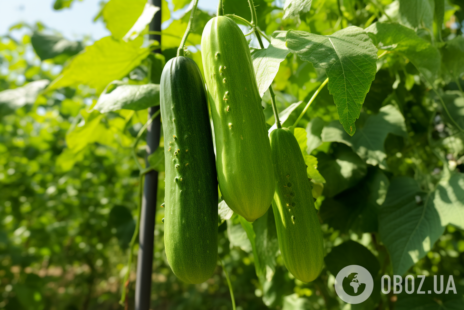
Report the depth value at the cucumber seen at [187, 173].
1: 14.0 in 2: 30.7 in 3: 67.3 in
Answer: 1
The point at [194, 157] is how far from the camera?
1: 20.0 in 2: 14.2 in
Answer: 2
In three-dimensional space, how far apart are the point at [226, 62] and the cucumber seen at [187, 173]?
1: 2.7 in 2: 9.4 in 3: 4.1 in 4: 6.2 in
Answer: 3
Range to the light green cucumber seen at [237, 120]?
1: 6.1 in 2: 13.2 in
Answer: 2
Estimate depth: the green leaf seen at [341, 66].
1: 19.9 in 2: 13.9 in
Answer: 2
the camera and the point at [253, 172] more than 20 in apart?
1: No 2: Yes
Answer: 1
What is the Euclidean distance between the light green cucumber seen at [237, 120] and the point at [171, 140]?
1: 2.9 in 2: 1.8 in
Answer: 1
